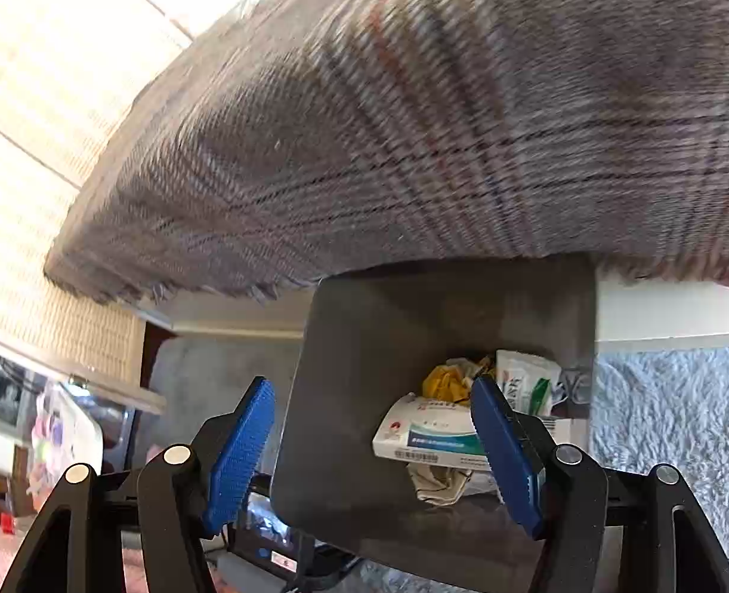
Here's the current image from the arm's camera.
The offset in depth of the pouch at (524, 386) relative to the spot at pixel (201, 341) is -0.410 metres.
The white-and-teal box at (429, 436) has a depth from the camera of 0.287 metres.
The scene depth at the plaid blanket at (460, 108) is 0.097 metres.
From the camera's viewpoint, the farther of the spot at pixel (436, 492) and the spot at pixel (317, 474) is the spot at pixel (436, 492).
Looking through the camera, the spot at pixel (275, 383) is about 0.570 metres away.
